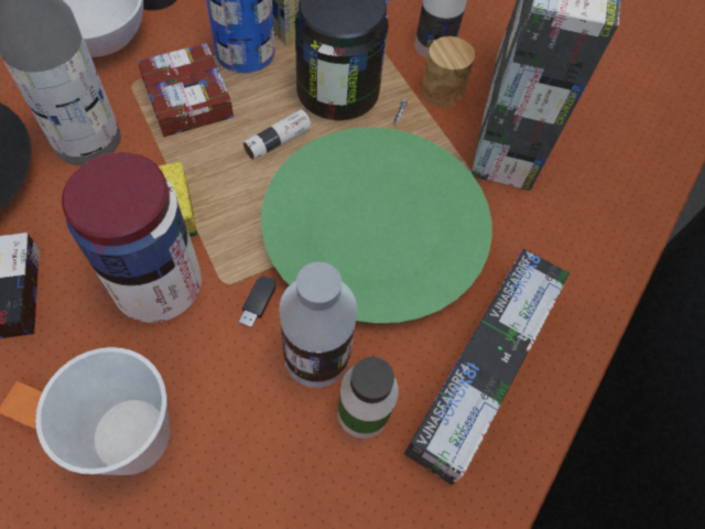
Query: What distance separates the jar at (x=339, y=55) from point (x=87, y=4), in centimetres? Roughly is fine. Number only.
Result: 33
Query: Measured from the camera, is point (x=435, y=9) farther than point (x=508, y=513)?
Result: yes
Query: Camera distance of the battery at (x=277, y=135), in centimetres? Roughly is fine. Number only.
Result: 62
